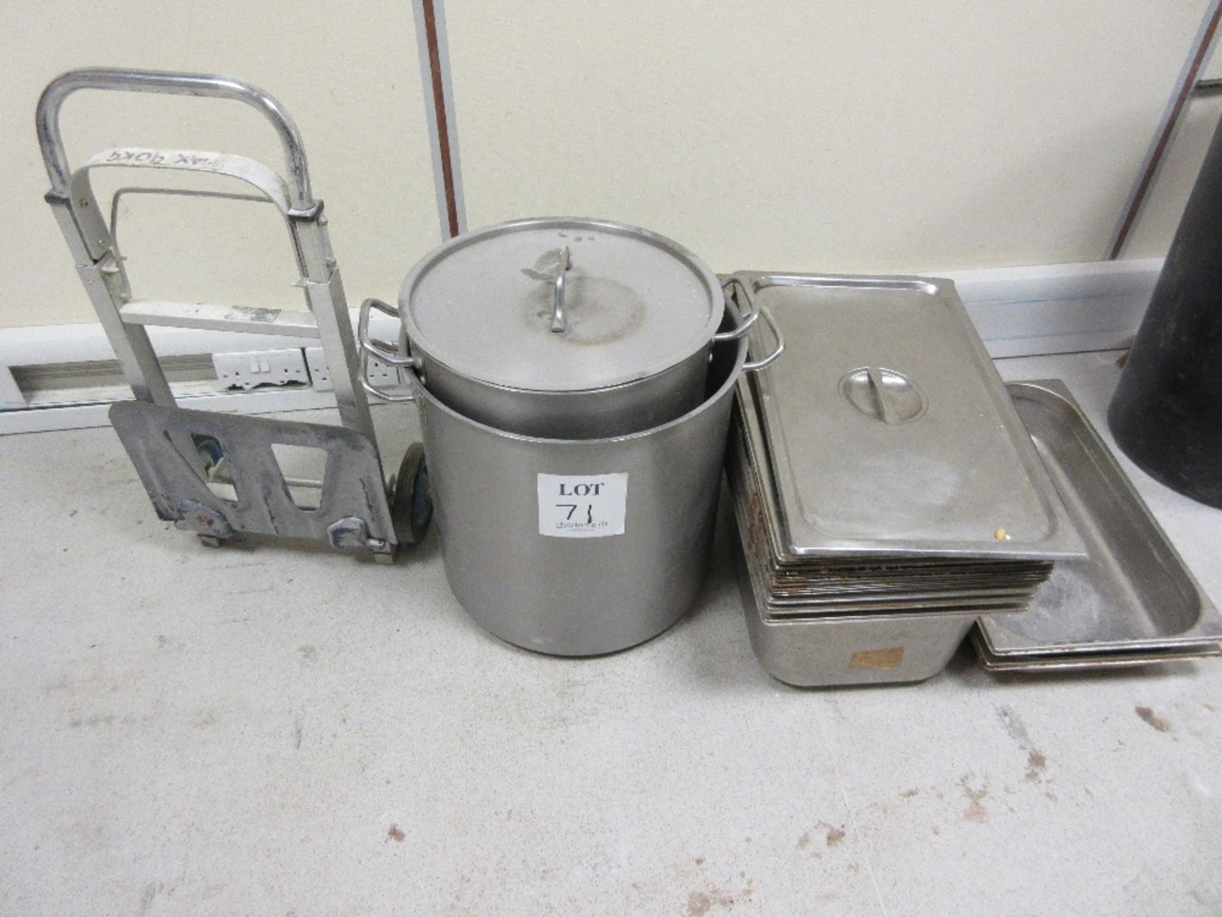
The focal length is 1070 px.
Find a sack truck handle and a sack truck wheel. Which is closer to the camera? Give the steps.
Sack truck handle: pixel (248, 170), depth ≈ 124.7 cm
Sack truck wheel: pixel (412, 497), depth ≈ 161.8 cm
Depths: 124.7 < 161.8
Closer to the camera: sack truck handle
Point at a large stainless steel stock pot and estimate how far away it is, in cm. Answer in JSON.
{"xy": [560, 328], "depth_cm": 125.8}
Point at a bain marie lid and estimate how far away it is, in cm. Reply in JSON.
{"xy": [897, 428], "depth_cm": 138.2}
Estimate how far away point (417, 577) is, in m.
1.620
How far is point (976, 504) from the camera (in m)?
1.300
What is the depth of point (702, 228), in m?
1.790
